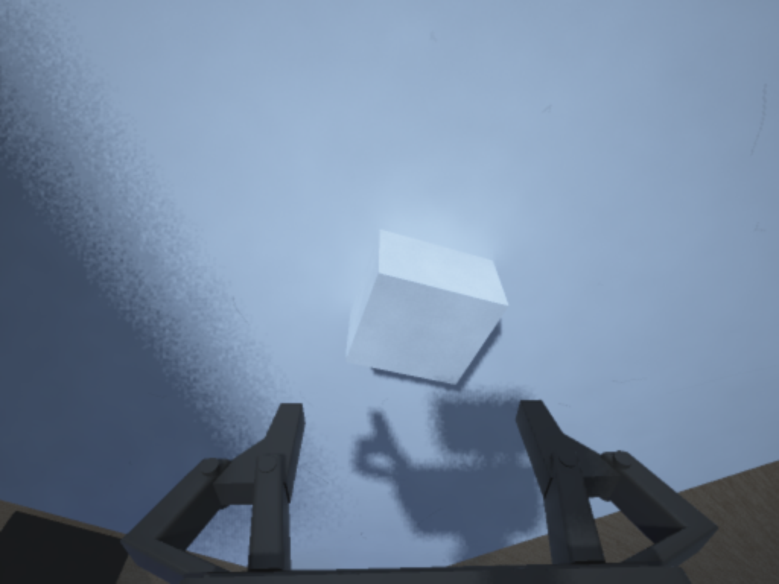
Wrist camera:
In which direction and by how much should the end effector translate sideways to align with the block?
right 7 millimetres
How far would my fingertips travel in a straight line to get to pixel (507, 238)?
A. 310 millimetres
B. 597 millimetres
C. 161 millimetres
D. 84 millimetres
D
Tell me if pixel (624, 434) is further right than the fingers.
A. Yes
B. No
A
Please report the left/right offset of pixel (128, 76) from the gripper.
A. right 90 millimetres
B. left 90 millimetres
B
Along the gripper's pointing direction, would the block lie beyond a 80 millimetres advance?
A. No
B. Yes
A
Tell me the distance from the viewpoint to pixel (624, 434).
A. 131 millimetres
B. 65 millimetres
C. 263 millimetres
C
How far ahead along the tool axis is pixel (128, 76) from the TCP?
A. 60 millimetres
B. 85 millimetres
A
